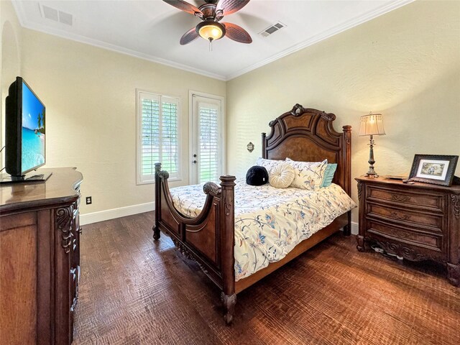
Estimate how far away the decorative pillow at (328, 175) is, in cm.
282.6
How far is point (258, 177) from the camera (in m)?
3.016
